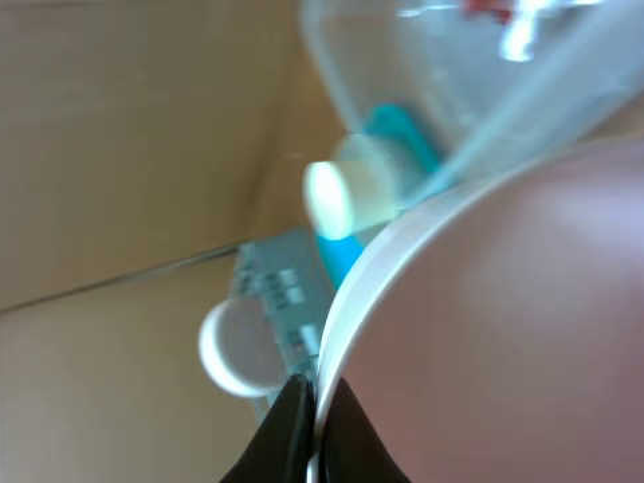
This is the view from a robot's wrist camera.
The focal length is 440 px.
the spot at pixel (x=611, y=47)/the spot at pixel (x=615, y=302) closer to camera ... the spot at pixel (x=615, y=302)
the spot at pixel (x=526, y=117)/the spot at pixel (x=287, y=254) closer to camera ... the spot at pixel (x=526, y=117)
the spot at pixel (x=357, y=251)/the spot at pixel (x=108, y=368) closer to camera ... the spot at pixel (x=357, y=251)
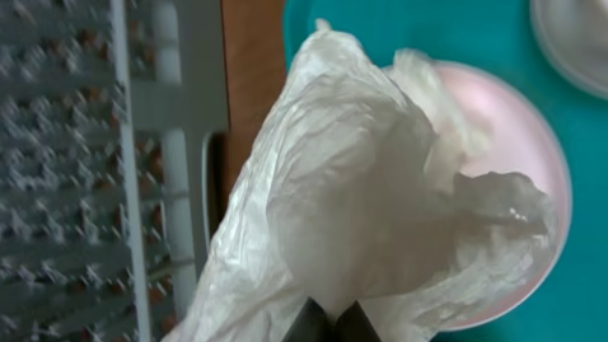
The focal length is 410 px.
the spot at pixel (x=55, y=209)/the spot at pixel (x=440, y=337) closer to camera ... the spot at pixel (x=440, y=337)
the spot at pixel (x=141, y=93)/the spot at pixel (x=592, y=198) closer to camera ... the spot at pixel (x=592, y=198)
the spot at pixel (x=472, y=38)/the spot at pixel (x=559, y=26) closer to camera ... the spot at pixel (x=559, y=26)
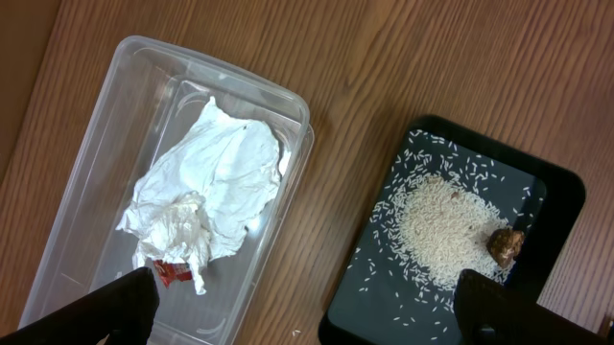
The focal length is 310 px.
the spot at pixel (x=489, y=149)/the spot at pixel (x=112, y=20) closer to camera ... the spot at pixel (x=489, y=149)
